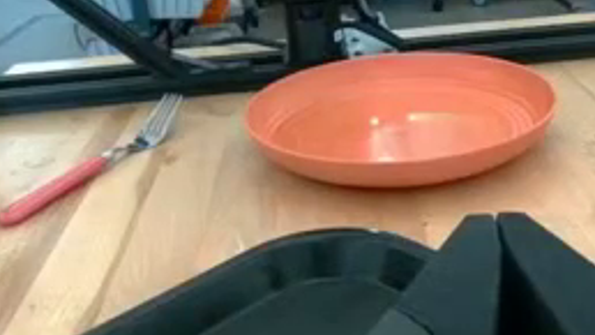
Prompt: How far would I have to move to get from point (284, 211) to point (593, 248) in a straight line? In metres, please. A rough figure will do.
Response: They're about 0.20 m apart.

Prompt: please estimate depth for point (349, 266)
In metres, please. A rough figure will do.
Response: Close to 0.42 m.

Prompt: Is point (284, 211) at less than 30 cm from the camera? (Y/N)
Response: N

